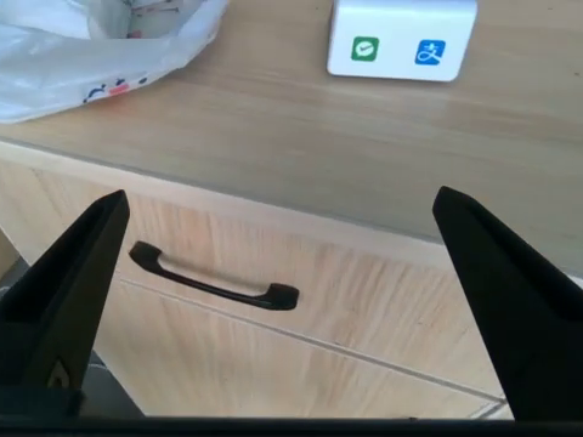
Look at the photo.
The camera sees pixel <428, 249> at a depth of 9 in.
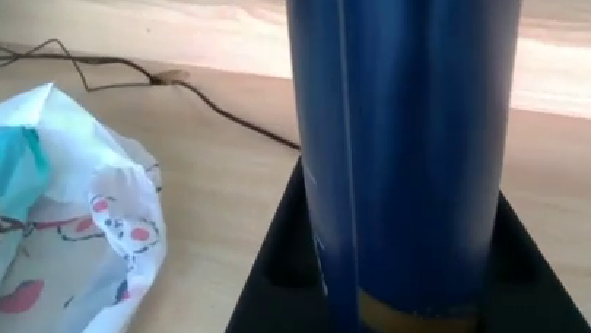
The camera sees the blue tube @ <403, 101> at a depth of 2 in.
